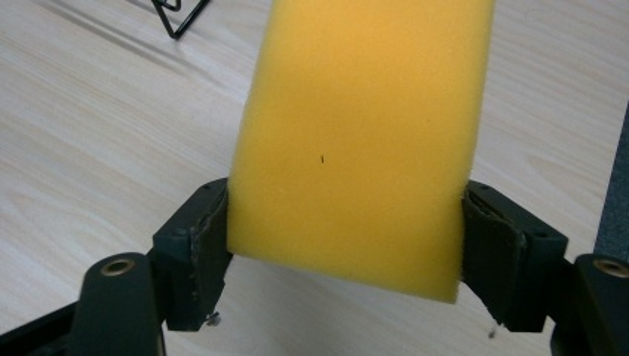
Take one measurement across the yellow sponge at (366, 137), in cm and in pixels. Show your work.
Physical size ≈ 6.6 cm
Edge pixels: (244, 122), (472, 151)
Apparent size = √((472 - 244)² + (151 - 122)²) = 230 px
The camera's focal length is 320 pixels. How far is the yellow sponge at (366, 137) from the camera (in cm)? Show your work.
Depth = focal length · physical size / apparent size = 320 · 6.6 / 230 = 9.2 cm
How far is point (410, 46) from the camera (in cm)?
9.2
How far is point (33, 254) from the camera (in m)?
0.187
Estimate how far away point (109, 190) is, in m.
0.201
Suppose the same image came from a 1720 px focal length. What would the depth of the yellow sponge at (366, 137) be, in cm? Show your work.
Depth = focal length · physical size / apparent size = 1720 · 6.6 / 230 = 49.4 cm
